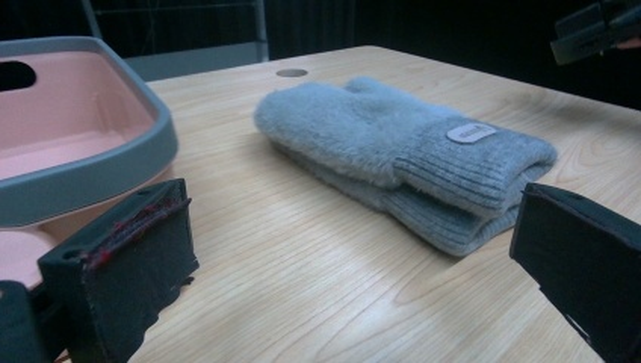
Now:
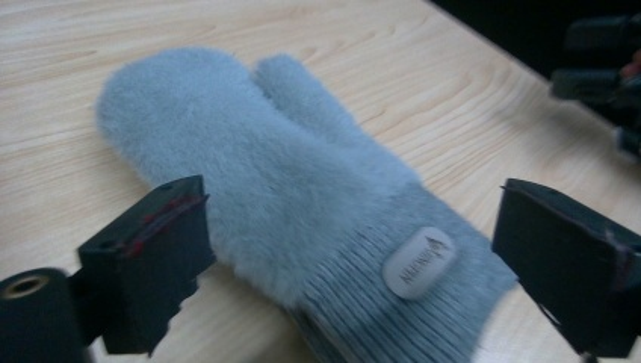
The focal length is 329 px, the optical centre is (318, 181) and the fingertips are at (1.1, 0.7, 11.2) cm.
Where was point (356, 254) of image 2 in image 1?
[428, 133]
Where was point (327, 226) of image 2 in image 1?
[406, 126]
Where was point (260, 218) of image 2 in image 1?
[363, 135]
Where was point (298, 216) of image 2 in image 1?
[388, 125]
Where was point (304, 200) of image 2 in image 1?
[390, 120]
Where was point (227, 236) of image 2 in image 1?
[344, 147]
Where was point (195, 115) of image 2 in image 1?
[316, 99]
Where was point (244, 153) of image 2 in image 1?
[349, 108]
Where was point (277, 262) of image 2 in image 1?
[378, 147]
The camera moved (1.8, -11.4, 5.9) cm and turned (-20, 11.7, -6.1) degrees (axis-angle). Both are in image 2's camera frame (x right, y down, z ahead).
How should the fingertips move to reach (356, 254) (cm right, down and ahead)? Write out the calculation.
In image 1: (428, 133)
Lens distortion: small
Corrected for the turn = (428, 133) rotated by (20, -11.7, 6.1) degrees = (376, 20)
Shift in y = 20 - 254 = -234 px
Pixels from centre = 20 - 181 = -161 px
Depth = (focal length × move down - pixels from centre × move ahead) / shift = (329 × (-11.4) - (-161) × 5.9) / (-234) = (-3750.6 - (-949.9)) / (-234) = -2800.7 / (-234) = 12.0 cm
Right of the camera = (x - centre x) × depth / focal length = (356 - 318) × 12.0 / 329 = 1.4 cm
Down from the camera = (y - centre y) × depth / focal length = (254 - 181) × 12.0 / 329 = 2.7 cm
From the fingertips = (right, down, depth) - fingertips = (1.4, 2.7, 12.0) - (1.1, 0.7, 11.2) = (0.3, 2.0, 0.8) cm
Would the fingertips close on that exact spot? no
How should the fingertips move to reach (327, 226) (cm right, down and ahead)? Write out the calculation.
In image 1: (406, 126)
Lens distortion: small
Corrected for the turn = (406, 126) rotated by (20, -11.7, 6.1) degrees = (355, 7)
Shift in y = 7 - 226 = -219 px
Pixels from centre = 7 - 181 = -174 px
Depth = (focal length × move down - pixels from centre × move ahead) / shift = (329 × (-11.4) - (-174) × 5.9) / (-219) = (-3750.6 - (-1026.6)) / (-219) = -2724 / (-219) = 12.4 cm
Right of the camera = (x - centre x) × depth / focal length = (327 - 318) × 12.4 / 329 = 0.3 cm
Down from the camera = (y - centre y) × depth / focal length = (226 - 181) × 12.4 / 329 = 1.7 cm
From the fingertips = (right, down, depth) - fingertips = (0.3, 1.7, 12.4) - (1.1, 0.7, 11.2) = (-0.8, 1.0, 1.2) cm
Would the fingertips close on that exact spot? maybe
